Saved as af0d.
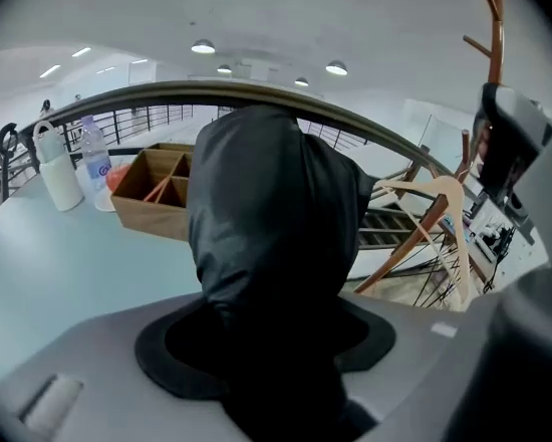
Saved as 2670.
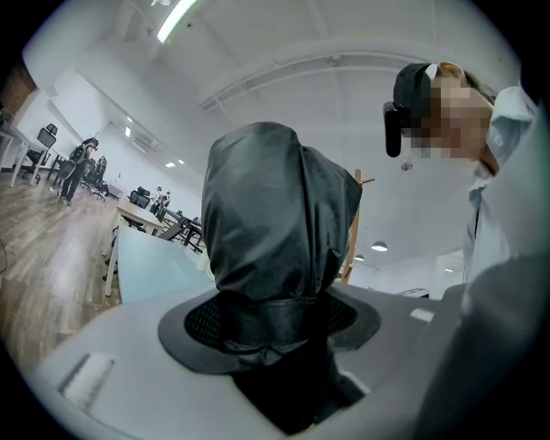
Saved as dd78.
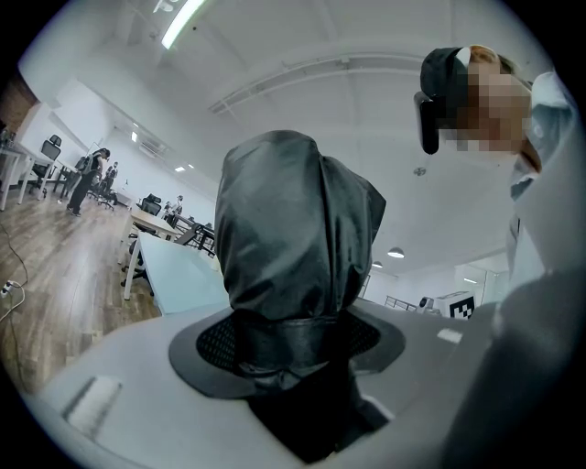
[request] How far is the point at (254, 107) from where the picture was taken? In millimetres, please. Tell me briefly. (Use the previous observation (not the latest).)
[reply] 2323 millimetres, roughly.
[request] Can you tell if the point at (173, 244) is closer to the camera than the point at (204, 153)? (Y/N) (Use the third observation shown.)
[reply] Y
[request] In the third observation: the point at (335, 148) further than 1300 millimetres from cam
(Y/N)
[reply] Y
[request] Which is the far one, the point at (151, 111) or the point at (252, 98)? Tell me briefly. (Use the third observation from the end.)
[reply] The point at (151, 111) lies farther out.
